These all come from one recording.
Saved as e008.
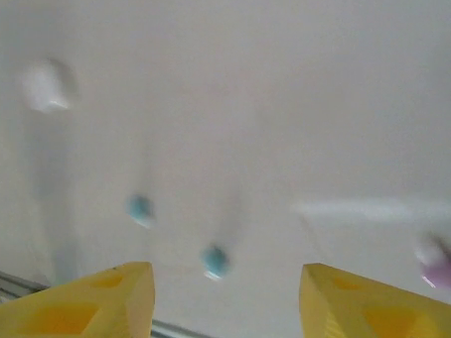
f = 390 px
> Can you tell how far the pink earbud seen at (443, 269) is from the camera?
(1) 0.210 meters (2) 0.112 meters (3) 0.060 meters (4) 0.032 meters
(1) 0.210 meters
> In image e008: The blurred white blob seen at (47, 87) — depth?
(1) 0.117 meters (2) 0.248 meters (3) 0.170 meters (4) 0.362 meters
(4) 0.362 meters
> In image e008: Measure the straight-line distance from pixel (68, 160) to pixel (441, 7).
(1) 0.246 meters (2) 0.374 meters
(2) 0.374 meters
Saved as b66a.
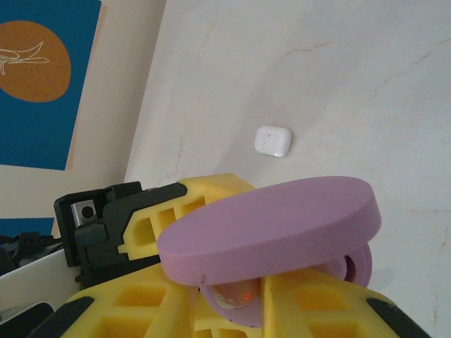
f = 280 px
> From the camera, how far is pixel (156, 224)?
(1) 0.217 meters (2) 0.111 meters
(2) 0.111 meters
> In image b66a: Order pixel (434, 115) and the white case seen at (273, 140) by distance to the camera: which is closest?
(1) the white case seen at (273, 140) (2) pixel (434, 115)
(2) pixel (434, 115)
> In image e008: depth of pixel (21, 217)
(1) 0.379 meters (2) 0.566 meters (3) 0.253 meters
(2) 0.566 meters
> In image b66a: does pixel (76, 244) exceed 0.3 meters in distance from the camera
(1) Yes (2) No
(2) No
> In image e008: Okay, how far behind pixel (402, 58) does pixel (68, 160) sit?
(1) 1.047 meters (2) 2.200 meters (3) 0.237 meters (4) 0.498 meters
(3) 0.237 meters
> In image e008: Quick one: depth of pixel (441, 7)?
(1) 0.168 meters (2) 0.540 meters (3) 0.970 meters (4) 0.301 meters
(1) 0.168 meters
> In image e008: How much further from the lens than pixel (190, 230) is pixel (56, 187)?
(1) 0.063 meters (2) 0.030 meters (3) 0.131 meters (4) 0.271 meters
(3) 0.131 meters
